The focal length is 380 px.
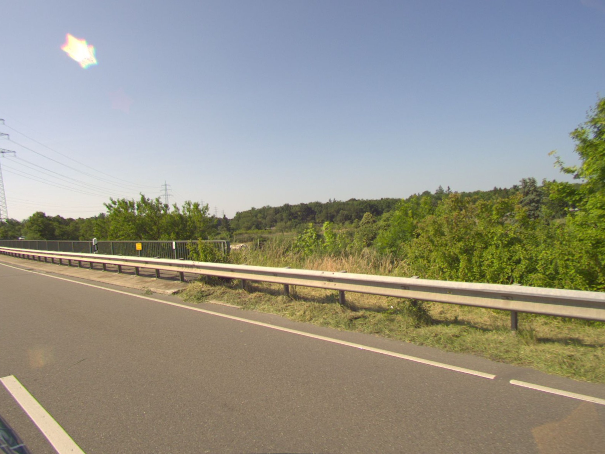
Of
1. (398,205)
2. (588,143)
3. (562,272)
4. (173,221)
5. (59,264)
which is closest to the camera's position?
(562,272)

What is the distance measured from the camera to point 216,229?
33175mm

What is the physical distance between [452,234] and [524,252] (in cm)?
136

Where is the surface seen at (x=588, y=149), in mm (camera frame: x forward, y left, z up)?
(7335, -5365, 1413)

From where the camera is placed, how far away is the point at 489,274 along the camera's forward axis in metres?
7.82

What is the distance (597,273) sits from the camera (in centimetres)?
658

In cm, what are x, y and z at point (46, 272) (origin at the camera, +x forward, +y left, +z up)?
(1541, 1078, -188)

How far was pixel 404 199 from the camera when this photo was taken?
41.0 ft

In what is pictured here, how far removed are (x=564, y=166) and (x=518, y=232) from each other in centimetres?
150

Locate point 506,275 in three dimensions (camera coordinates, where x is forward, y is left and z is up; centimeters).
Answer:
(753, -395, -91)

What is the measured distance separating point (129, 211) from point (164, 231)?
3.14 metres

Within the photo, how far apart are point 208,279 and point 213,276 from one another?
2.44ft

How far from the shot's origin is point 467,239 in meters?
8.61

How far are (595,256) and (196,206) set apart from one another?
28278mm

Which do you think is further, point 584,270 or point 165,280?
point 165,280

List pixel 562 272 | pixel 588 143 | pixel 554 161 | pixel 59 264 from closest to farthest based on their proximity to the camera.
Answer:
pixel 562 272 < pixel 554 161 < pixel 588 143 < pixel 59 264

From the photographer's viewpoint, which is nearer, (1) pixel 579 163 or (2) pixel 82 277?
(1) pixel 579 163

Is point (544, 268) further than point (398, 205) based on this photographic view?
No

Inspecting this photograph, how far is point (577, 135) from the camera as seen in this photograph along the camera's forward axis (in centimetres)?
873

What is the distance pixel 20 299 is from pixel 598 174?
1276 centimetres

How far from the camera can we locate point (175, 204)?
33830 mm

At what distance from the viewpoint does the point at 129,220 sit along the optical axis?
30.7 metres

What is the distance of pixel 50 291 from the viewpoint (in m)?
10.0
